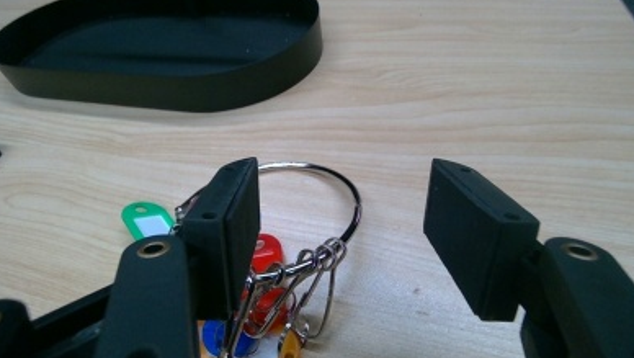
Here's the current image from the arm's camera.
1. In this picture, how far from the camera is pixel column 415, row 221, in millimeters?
Close to 169 millimeters.
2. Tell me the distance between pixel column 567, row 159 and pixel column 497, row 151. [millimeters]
Looks like 34 millimeters.
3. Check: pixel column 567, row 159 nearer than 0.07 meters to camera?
nope
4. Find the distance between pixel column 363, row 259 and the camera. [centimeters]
15.8 centimeters or so.
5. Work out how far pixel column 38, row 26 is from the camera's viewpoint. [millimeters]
344 millimeters, roughly.
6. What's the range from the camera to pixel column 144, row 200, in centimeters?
It's 19.7 centimeters away.
